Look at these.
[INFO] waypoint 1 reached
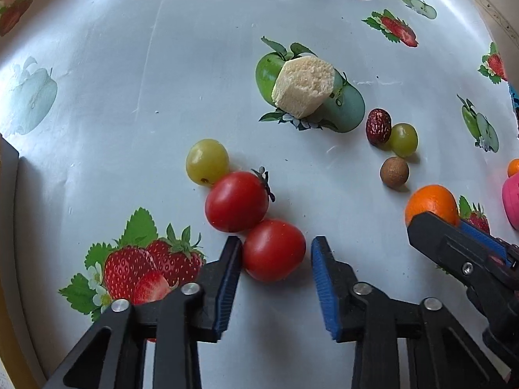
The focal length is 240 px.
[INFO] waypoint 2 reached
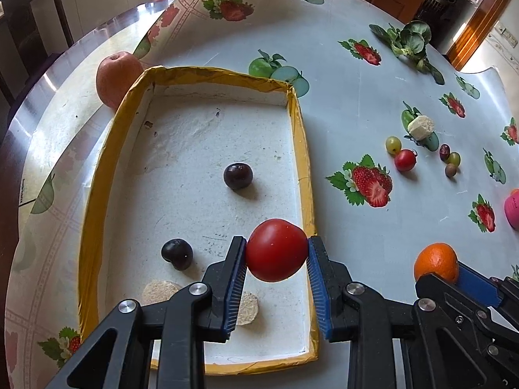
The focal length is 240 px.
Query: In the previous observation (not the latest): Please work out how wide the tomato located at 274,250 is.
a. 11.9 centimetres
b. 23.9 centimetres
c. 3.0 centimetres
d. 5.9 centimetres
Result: c. 3.0 centimetres
